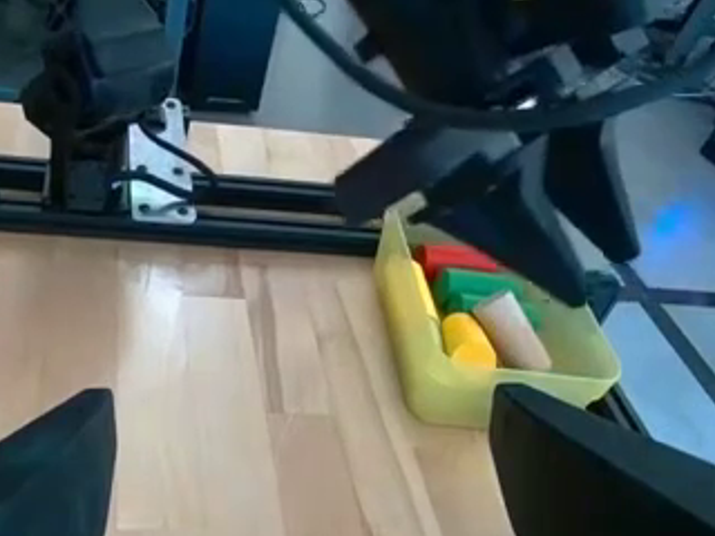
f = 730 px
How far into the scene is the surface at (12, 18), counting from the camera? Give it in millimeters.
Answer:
2236 millimeters
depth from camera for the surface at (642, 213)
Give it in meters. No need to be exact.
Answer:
2.66 meters
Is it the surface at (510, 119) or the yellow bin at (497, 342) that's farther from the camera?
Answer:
the yellow bin at (497, 342)
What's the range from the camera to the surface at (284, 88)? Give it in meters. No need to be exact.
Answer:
2.56 meters
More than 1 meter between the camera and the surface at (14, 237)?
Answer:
nope
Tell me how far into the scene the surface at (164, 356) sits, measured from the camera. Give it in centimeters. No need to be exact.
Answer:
47 centimeters
